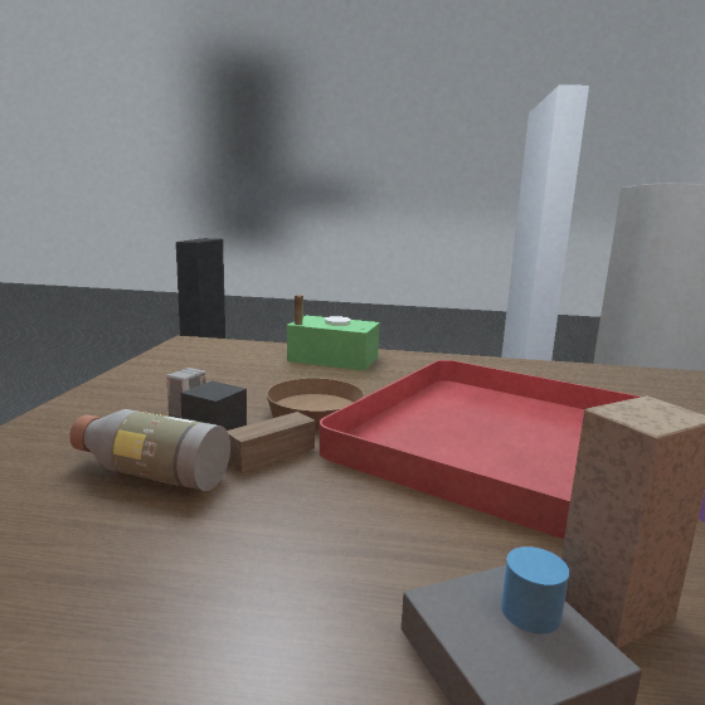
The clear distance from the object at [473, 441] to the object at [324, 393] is 0.5 centimeters.
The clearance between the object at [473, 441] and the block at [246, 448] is 0.6 centimeters.
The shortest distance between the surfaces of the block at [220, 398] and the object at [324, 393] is 3.0 centimeters.
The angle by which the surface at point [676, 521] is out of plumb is 0 deg.
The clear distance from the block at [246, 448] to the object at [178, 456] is 0.8 centimeters.
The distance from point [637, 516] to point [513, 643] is 8.6 centimeters.
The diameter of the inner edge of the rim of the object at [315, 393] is 10.4 centimeters.
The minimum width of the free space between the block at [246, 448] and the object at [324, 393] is 1.8 centimeters.
